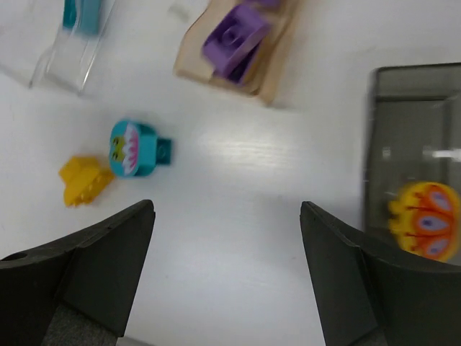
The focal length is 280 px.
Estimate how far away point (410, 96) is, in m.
0.246
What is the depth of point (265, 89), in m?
0.286
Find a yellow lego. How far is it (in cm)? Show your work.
Location: (83, 176)
Endpoints: (64, 198), (98, 161)
Span in pixels = √((98 - 64)² + (198 - 161)²) = 50 px
Actual span ≈ 5.7 cm
Depth = focal length · actual span / span in pixels = 280 · 5.7 / 50 = 31.9 cm
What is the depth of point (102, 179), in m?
0.320
